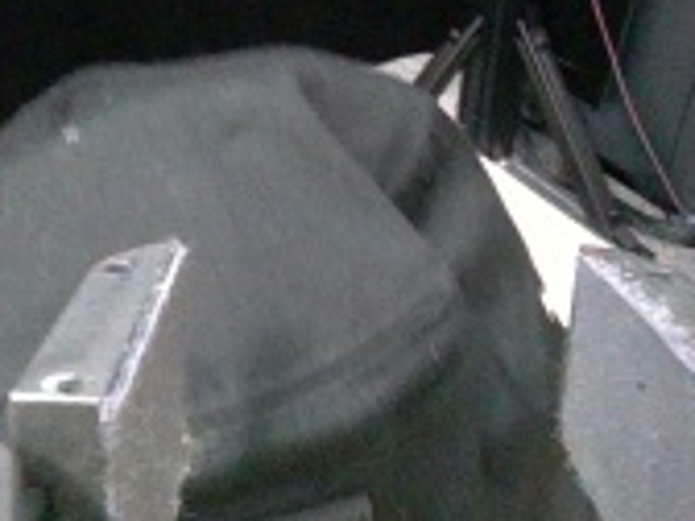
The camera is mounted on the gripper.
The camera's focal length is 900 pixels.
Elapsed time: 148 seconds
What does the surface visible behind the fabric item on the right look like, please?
A pale, cream-coloured surface

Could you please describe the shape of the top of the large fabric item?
Its top is rounded, a bit like a dome.

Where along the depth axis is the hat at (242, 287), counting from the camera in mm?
173 mm or so.

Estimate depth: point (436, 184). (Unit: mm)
240 mm from the camera.

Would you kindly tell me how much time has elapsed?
The elapsed time is 148 seconds.

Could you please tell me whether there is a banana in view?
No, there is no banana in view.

